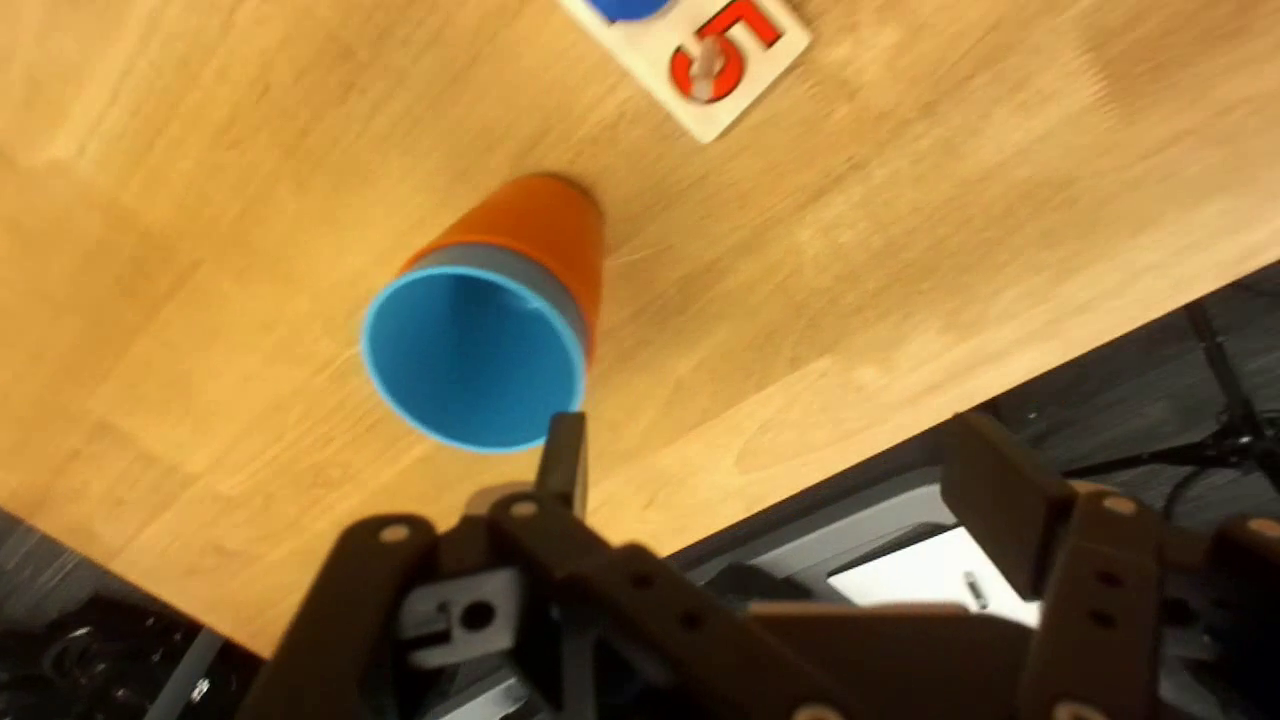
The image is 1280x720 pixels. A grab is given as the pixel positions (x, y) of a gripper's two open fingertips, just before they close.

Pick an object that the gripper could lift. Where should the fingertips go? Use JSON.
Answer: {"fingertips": [[374, 261], [602, 377]]}

